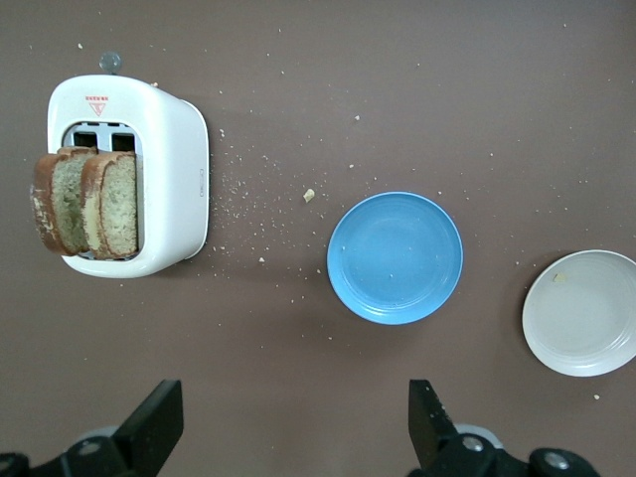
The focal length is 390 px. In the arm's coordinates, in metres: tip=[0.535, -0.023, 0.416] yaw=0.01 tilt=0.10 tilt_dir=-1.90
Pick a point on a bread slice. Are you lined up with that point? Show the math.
Bread slice: pixel (109, 174)
Going straight down, the gripper lands at: (323, 233)
Error right in the picture ≈ -0.197 m
Error up in the picture ≈ 0.093 m
Picture right, in the arm's axes = (cos(yaw), sin(yaw)) = (cos(0.01), sin(0.01)) = (1.000, 0.010)
Picture up, in the arm's axes = (-sin(yaw), cos(yaw)) = (-0.010, 1.000)
Move = error right * picture right + error up * picture up = -0.197 * (1.000, 0.010) + 0.093 * (-0.010, 1.000) = (-0.198, 0.091) m
Goal = tip + move = (0.535, -0.023) + (-0.198, 0.091) = (0.337, 0.068) m
Distance to move = sqrt((-0.198)^2 + 0.091^2) = 0.218 m
Lined up (within 0.02 m)? 0.218 >= 0.02, so no
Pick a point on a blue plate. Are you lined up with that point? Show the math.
Blue plate: pixel (394, 253)
Going straight down, the gripper lands at: (323, 233)
Error right in the picture ≈ 0.106 m
Error up in the picture ≈ -0.032 m
Picture right, in the arm's axes = (cos(yaw), sin(yaw)) = (cos(0.01), sin(0.01)) = (1.000, 0.010)
Picture up, in the arm's axes = (-sin(yaw), cos(yaw)) = (-0.010, 1.000)
Move = error right * picture right + error up * picture up = 0.106 * (1.000, 0.010) + (-0.032) * (-0.010, 1.000) = (0.106, -0.031) m
Goal = tip + move = (0.535, -0.023) + (0.106, -0.031) = (0.641, -0.054) m
Distance to move = sqrt(0.106^2 + (-0.031)^2) = 0.110 m
Lined up (within 0.02 m)? 0.110 >= 0.02, so no
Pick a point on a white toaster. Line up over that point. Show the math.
White toaster: pixel (106, 111)
Going straight down, the gripper lands at: (323, 233)
Error right in the picture ≈ -0.222 m
Error up in the picture ≈ 0.158 m
Picture right, in the arm's axes = (cos(yaw), sin(yaw)) = (cos(0.01), sin(0.01)) = (1.000, 0.010)
Picture up, in the arm's axes = (-sin(yaw), cos(yaw)) = (-0.010, 1.000)
Move = error right * picture right + error up * picture up = -0.222 * (1.000, 0.010) + 0.158 * (-0.010, 1.000) = (-0.224, 0.156) m
Goal = tip + move = (0.535, -0.023) + (-0.224, 0.156) = (0.311, 0.133) m
Distance to move = sqrt((-0.224)^2 + 0.156^2) = 0.273 m
Lined up already (within 0.02 m)? 0.273 >= 0.02, so no
